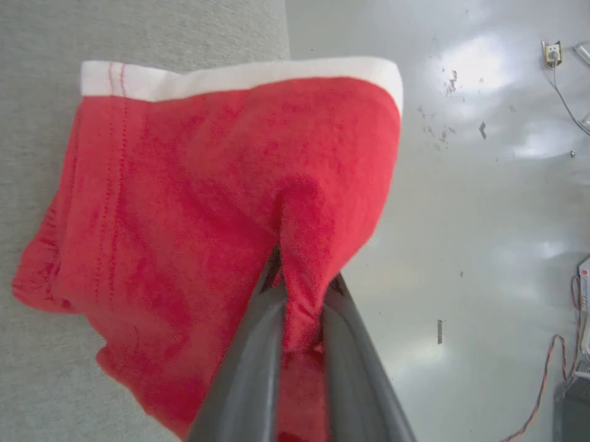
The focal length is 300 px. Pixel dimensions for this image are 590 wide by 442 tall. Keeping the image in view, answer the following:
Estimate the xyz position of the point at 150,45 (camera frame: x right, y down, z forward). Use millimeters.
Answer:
(-85, -103, 174)

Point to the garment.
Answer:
(192, 203)

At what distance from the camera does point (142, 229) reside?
0.394 feet

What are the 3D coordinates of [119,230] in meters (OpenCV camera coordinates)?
(-0.071, 0.004, 0.122)

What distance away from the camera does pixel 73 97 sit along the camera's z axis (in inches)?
5.94

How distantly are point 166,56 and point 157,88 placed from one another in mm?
73

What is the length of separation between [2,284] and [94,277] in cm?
5.8

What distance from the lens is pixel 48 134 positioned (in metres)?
0.145

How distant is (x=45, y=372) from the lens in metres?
0.145

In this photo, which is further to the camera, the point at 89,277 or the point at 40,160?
the point at 40,160

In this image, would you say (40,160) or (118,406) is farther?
(118,406)

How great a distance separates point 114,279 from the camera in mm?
121

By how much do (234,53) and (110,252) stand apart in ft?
0.524

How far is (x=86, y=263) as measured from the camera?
0.119m

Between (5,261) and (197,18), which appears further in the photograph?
(197,18)

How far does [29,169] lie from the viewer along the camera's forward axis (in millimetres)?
140

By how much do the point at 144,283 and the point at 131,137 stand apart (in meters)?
0.060

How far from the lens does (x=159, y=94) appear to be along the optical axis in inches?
4.90
